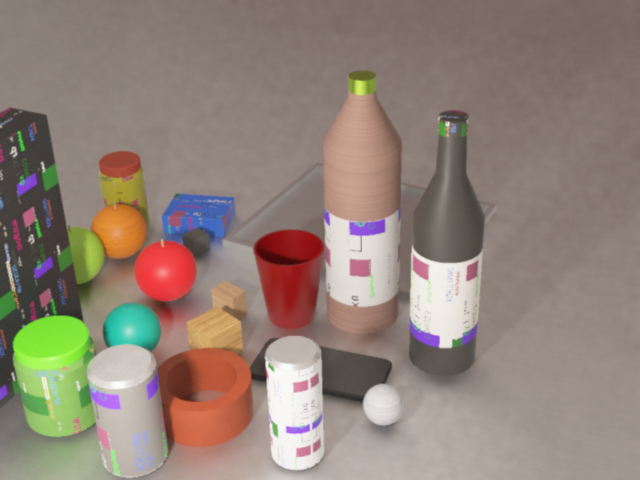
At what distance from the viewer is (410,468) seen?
100.8 cm

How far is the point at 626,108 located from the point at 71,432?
3.715ft

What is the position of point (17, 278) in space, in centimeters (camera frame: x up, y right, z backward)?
(-4.1, -32.5, -108.0)

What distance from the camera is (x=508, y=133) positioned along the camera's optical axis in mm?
1665

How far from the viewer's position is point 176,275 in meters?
1.23

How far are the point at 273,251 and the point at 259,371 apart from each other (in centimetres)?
16.4

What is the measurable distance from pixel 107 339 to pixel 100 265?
7.15 inches

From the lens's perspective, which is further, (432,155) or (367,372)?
(432,155)

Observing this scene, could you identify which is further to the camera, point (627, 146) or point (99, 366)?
point (627, 146)

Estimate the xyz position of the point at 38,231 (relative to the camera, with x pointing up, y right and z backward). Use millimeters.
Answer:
(9, -307, -1095)

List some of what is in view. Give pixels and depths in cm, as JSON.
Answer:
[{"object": "box", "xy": [199, 214], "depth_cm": 140.1}, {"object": "cup", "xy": [289, 282], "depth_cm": 116.7}]

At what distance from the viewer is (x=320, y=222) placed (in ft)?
4.67

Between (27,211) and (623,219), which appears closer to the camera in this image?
(27,211)

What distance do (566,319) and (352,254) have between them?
282 mm

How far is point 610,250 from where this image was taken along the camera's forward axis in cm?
134.8

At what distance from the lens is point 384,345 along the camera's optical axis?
118.1 cm

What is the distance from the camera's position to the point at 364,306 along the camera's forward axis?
1.18m

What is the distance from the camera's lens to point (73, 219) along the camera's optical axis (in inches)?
57.22
